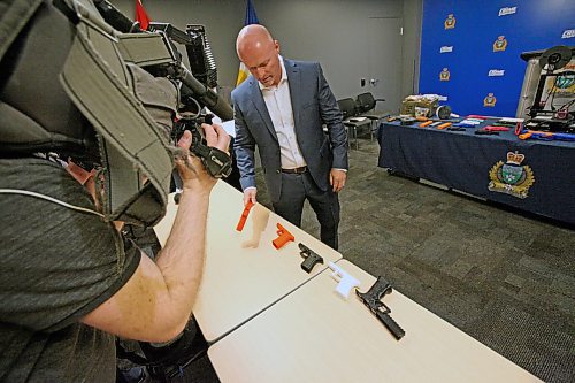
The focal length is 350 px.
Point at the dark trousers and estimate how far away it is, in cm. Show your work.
Location: (316, 201)
Edges: (282, 179), (337, 242)
Apparent span = √((337 - 282)² + (242 - 179)²) = 84 px
Actual span ≈ 51.0 cm
Distance from the camera = focal length × actual span / apparent span = 350 × 51.0 / 84 = 212.5 cm
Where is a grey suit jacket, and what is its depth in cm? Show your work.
Location: (305, 123)
Edges: (238, 167), (332, 94)
Apparent span = √((332 - 238)² + (167 - 94)²) = 119 px
Actual span ≈ 68.1 cm
Distance from the camera = focal length × actual span / apparent span = 350 × 68.1 / 119 = 200.3 cm
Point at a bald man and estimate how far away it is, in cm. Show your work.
Location: (289, 133)
Edges: (254, 25), (328, 244)
Apparent span = √((328 - 254)² + (244 - 25)²) = 231 px
Actual span ≈ 132.1 cm
Distance from the camera = focal length × actual span / apparent span = 350 × 132.1 / 231 = 200.2 cm
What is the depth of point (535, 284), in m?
2.222
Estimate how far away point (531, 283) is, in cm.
223.4
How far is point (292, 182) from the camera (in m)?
2.088
